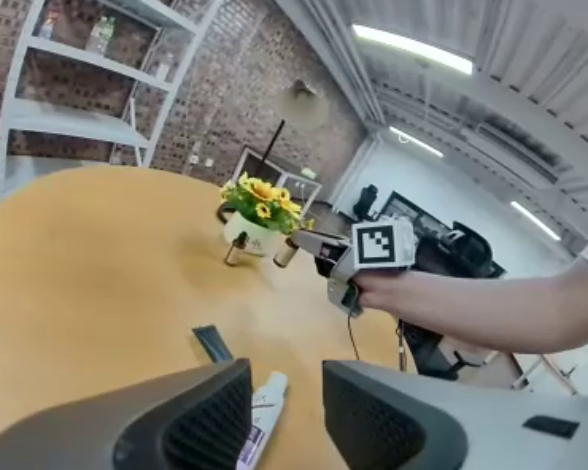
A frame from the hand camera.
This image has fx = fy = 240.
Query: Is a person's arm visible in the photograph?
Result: Yes, it is.
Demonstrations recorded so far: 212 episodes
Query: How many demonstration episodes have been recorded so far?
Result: A total of 212 episodes have been recorded so far.
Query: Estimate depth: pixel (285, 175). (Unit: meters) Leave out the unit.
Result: 2.85
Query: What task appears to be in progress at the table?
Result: Picking up or placing small items
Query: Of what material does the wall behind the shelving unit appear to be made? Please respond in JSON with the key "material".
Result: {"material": "brick"}
